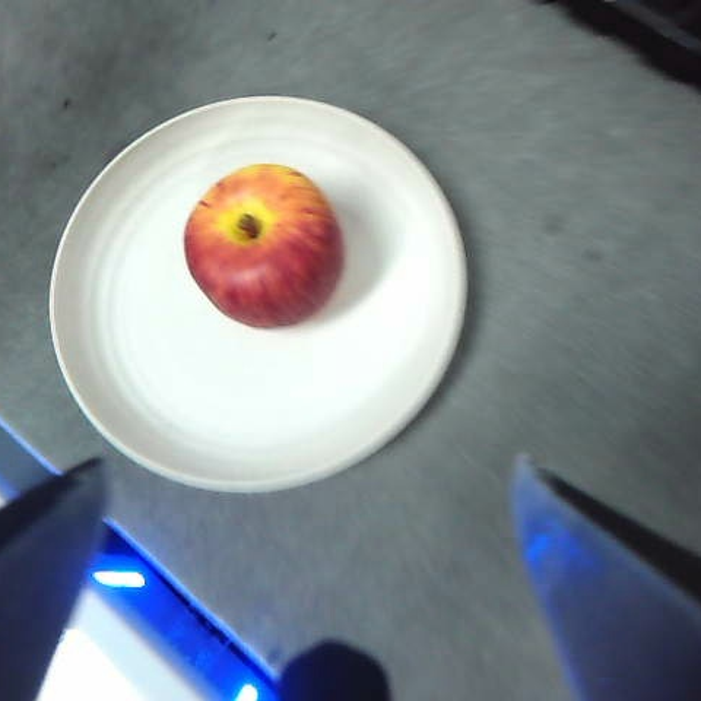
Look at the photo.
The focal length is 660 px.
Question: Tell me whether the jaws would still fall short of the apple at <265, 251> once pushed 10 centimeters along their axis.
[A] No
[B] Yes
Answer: B

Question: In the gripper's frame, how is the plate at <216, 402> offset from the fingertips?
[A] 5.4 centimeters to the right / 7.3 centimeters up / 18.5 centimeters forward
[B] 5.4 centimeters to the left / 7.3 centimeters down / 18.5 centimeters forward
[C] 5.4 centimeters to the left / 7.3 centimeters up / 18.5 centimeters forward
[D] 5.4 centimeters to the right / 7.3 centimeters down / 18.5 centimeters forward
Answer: B

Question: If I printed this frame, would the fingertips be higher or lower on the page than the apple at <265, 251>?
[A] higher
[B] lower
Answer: B

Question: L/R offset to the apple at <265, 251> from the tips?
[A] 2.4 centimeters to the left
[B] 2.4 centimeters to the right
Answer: A

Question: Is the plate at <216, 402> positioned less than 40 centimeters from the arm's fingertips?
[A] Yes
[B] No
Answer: A

